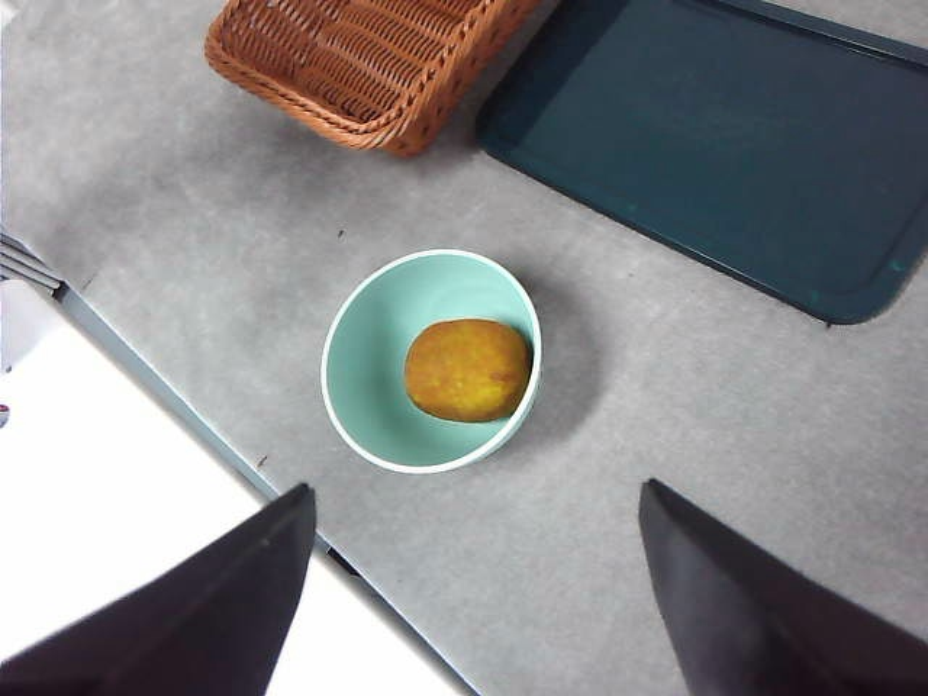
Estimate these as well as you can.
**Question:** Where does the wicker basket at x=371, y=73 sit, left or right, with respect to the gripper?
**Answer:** Left.

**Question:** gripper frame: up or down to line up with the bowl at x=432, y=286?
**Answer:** Down.

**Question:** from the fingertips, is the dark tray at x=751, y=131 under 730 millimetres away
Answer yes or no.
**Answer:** Yes.

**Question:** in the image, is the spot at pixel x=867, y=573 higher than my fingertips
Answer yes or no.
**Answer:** No.

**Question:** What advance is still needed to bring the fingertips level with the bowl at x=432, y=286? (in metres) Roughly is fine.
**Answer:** About 0.26 metres.

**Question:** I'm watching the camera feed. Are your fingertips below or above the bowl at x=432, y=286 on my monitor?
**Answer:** Below.

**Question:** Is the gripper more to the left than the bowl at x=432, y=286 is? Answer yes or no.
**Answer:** No.

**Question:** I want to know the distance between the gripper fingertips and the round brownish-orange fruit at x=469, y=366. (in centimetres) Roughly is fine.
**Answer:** About 21 centimetres.

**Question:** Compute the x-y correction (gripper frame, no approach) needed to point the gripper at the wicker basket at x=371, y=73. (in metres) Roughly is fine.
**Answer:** 0.07 metres left, 0.08 metres up.

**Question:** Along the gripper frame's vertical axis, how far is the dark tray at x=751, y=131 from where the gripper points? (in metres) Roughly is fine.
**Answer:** 0.05 metres up.

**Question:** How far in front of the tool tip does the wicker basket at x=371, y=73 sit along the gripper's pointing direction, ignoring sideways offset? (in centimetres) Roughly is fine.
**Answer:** About 40 centimetres.

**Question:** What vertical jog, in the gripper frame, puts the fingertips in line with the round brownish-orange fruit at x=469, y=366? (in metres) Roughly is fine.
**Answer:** 0.06 metres down.

